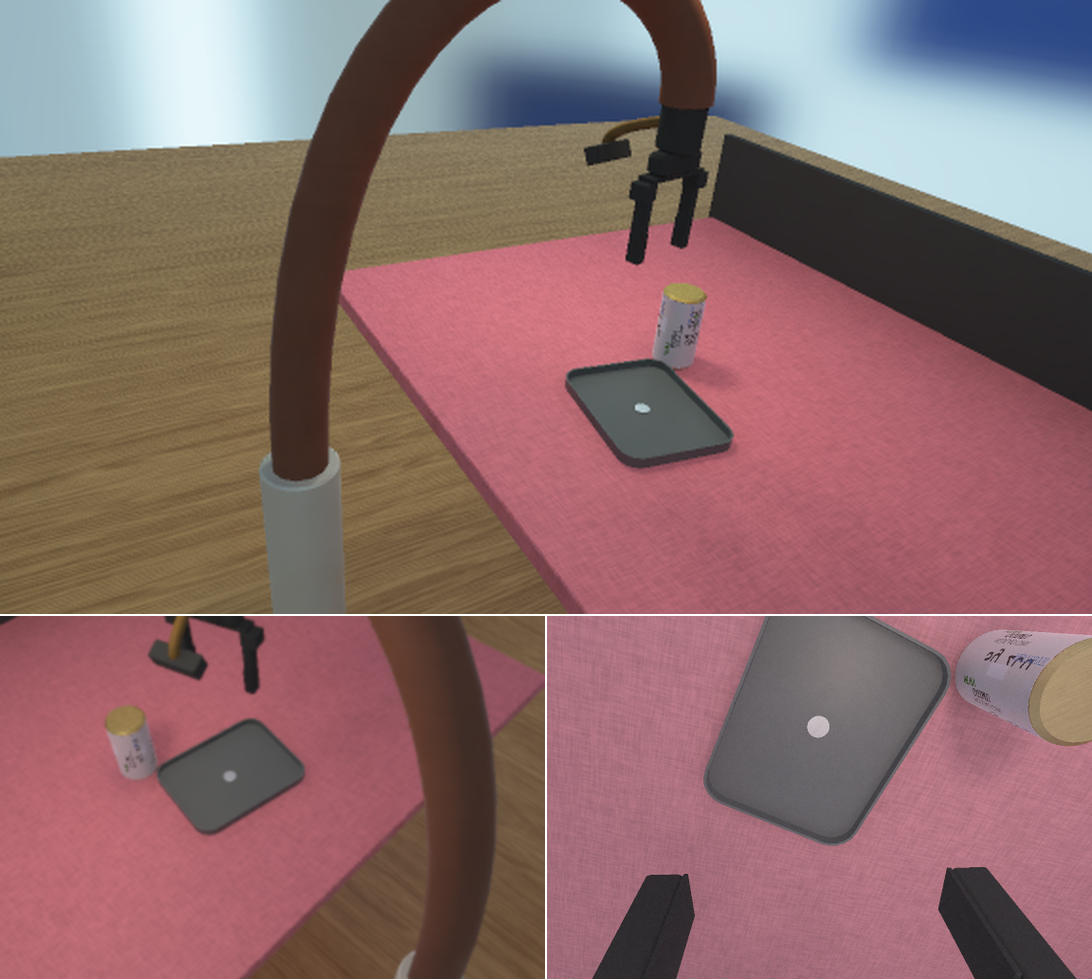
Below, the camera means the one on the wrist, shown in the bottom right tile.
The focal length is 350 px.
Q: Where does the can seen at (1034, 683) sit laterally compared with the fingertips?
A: Best guess: 14.0 cm right.
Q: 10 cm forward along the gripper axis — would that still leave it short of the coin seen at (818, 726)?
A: Yes
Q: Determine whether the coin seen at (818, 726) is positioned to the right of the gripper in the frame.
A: Yes
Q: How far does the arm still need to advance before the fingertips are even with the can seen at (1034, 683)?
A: 12.0 cm or so.
